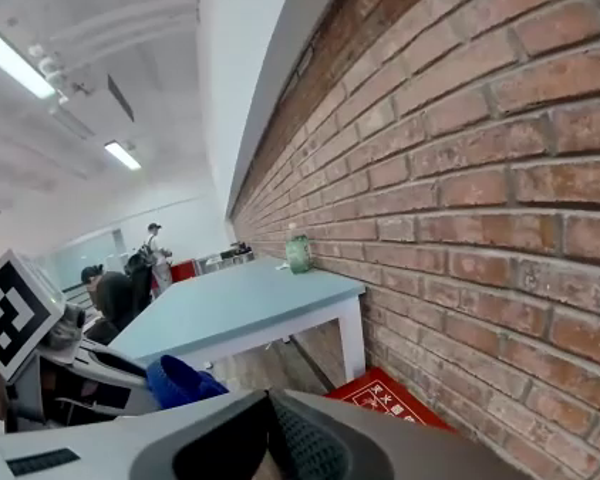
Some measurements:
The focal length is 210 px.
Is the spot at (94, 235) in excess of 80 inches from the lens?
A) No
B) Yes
B) Yes
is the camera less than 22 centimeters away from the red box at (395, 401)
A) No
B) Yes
A) No
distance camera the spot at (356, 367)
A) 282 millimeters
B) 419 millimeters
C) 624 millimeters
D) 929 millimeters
C) 624 millimeters
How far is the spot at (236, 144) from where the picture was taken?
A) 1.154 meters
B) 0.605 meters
A) 1.154 meters
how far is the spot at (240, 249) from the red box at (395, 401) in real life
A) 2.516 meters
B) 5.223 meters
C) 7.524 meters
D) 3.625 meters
A) 2.516 meters
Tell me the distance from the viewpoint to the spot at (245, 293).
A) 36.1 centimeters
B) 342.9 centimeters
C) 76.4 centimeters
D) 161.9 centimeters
C) 76.4 centimeters
